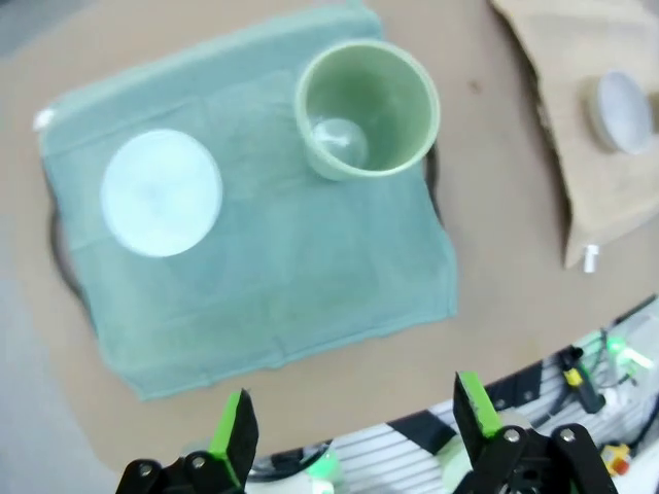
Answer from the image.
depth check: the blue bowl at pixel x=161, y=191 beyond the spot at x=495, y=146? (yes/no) no
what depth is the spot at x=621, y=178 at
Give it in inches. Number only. 15.2
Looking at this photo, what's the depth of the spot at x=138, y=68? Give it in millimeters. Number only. 306
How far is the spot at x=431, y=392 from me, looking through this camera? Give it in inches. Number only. 17.2
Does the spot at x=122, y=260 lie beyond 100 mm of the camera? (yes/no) yes
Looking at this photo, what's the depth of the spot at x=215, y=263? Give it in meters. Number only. 0.355
